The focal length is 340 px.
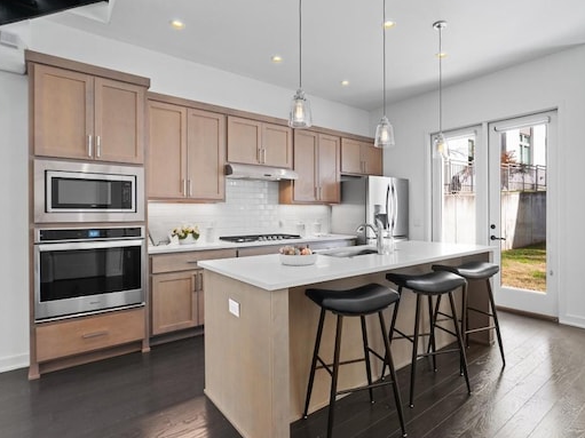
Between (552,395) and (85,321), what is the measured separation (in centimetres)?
352

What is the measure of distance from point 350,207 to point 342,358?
299 cm

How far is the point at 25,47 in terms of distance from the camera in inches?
117

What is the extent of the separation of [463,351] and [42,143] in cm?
349

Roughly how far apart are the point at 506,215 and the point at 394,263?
9.63ft

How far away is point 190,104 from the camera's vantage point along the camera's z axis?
371cm

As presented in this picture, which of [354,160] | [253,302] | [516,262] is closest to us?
[253,302]

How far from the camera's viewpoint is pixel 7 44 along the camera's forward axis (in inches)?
111

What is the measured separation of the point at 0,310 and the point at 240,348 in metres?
2.33

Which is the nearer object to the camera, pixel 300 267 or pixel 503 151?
pixel 300 267

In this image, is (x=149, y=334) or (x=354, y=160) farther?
(x=354, y=160)

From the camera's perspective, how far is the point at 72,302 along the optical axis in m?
2.87

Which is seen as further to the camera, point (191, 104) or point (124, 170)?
point (191, 104)

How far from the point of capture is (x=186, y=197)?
3705 mm

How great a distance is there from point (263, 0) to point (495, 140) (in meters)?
3.28

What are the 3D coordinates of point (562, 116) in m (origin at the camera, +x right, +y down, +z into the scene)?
(2.98, -1.13, 3.56)

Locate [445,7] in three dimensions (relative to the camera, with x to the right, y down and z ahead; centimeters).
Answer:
(131, -180, 280)

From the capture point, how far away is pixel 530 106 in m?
3.81

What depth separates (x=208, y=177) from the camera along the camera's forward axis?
3.86 m

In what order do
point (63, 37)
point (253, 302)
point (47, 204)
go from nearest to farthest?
1. point (253, 302)
2. point (47, 204)
3. point (63, 37)

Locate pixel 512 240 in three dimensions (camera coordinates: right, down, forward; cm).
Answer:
(279, 28, 414)

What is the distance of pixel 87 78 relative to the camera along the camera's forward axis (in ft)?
9.62

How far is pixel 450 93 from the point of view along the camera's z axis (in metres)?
4.63
